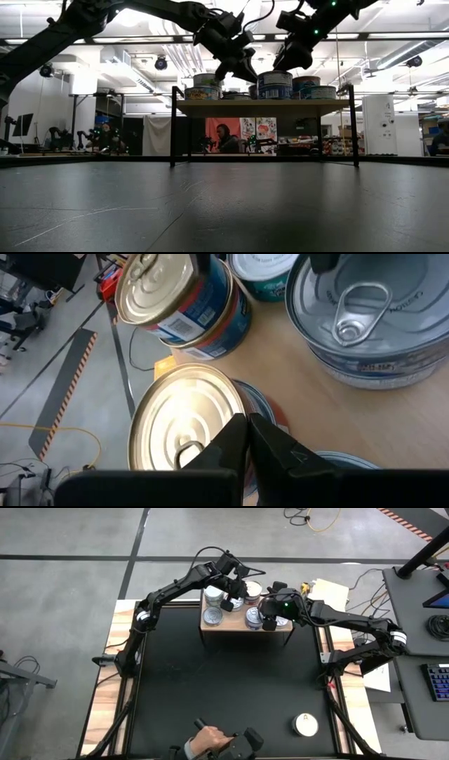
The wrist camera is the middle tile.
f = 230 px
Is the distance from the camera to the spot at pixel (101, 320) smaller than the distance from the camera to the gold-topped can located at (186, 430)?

no

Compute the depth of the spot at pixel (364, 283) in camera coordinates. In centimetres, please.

11.0 centimetres

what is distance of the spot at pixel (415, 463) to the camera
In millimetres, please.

124 millimetres

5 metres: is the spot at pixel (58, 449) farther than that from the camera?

no

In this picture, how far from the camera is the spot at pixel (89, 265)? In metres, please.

3.036 metres

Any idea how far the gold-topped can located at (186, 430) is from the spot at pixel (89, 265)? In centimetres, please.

373.8 centimetres

